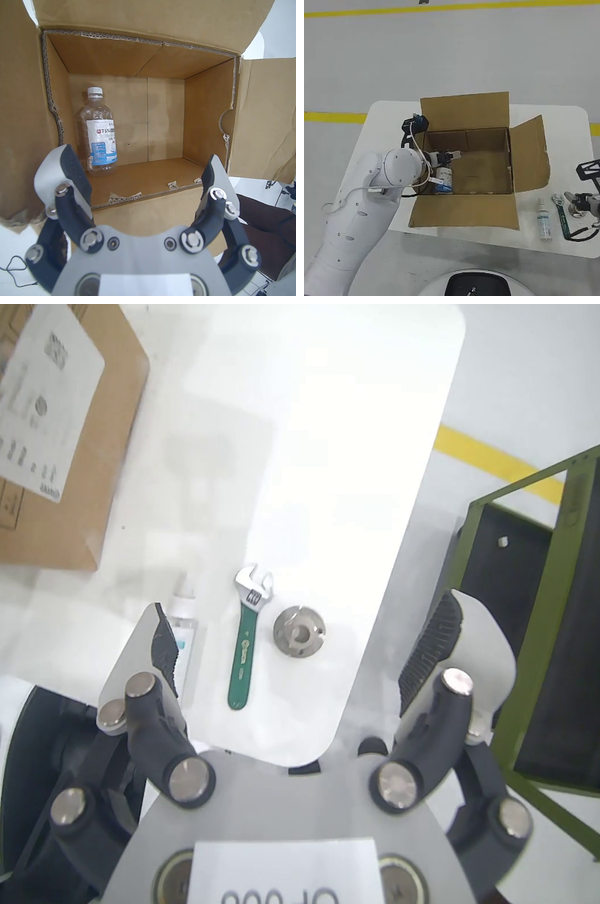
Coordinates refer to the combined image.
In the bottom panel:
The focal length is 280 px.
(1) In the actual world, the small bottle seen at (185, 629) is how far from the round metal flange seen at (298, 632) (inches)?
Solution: Close to 4.4 inches.
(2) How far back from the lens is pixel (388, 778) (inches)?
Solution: Looks like 2.3 inches.
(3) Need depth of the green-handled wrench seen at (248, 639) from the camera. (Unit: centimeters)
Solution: The depth is 29.2 centimeters.
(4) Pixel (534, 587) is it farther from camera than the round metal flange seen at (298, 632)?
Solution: Yes.
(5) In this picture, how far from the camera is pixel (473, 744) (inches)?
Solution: The camera is 3.2 inches from pixel (473, 744).
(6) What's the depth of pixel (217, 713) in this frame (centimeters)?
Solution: 30.1 centimeters, roughly.
